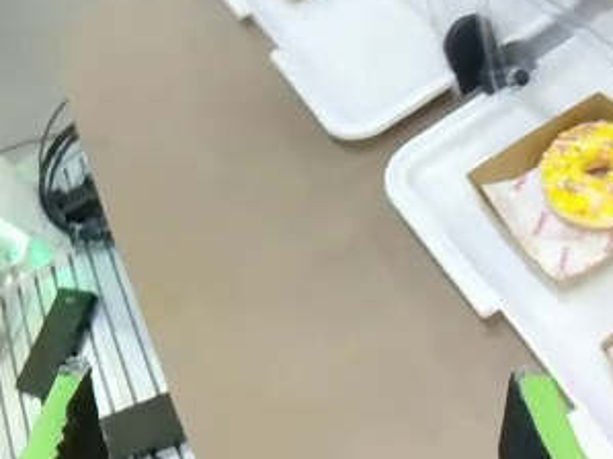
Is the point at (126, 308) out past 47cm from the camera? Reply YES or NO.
YES
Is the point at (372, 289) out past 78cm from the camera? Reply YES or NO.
NO
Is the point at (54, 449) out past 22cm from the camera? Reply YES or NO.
NO
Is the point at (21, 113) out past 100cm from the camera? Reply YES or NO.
YES
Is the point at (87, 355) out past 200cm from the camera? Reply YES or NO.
NO
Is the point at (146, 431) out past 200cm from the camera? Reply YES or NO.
NO
